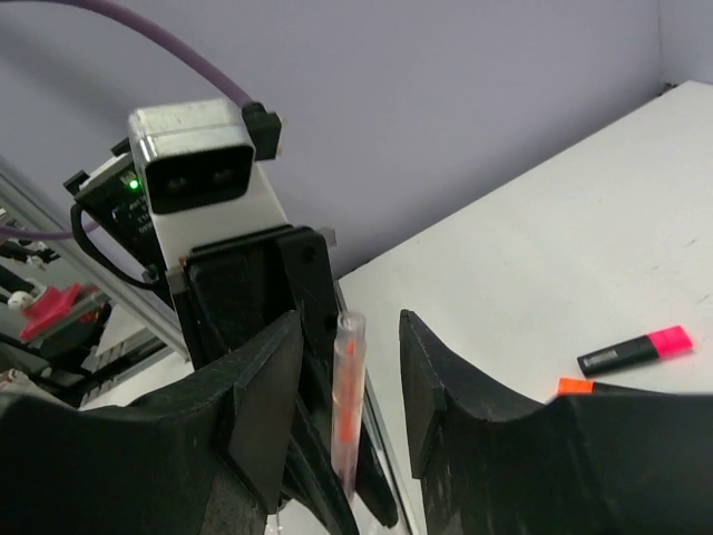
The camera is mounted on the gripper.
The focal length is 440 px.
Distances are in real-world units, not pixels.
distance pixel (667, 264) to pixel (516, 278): 7.0 in.
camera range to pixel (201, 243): 7.7 in.
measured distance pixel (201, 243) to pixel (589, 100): 31.9 in.
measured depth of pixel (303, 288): 7.6 in.
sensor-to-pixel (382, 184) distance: 30.1 in.
